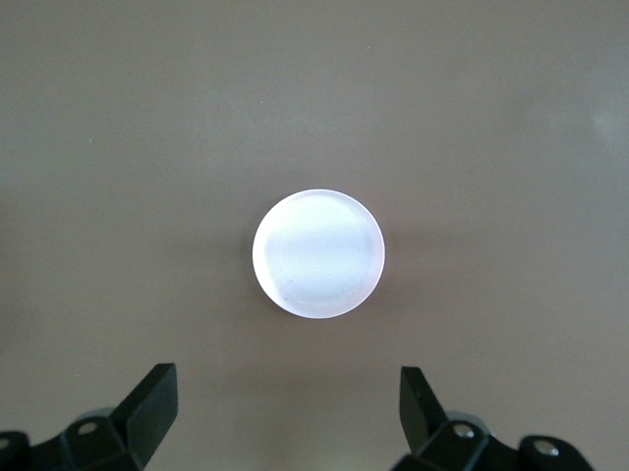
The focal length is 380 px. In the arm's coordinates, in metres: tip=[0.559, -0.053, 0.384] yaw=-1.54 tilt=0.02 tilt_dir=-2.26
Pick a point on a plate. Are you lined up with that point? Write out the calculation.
Plate: pixel (317, 242)
Where the gripper would land: (301, 243)
Gap right in the picture ≈ 0.023 m
Gap up in the picture ≈ 0.001 m
Picture right, in the arm's axes = (cos(yaw), sin(yaw)) = (cos(-1.54), sin(-1.54)) = (0.031, -1.000)
Picture up, in the arm's axes = (-sin(yaw), cos(yaw)) = (1.000, 0.031)
Move = gap right × picture right + gap up × picture up = 0.023 × (0.031, -1.000) + 0.001 × (1.000, 0.031) = (0.002, -0.023) m
Target = tip + move = (0.559, -0.053) + (0.002, -0.023) = (0.561, -0.076) m
Distance to move = √(0.002² + (-0.023)²) = 0.023 m
Lined up (within 0.02 m)? 0.023 ≥ 0.02, so no
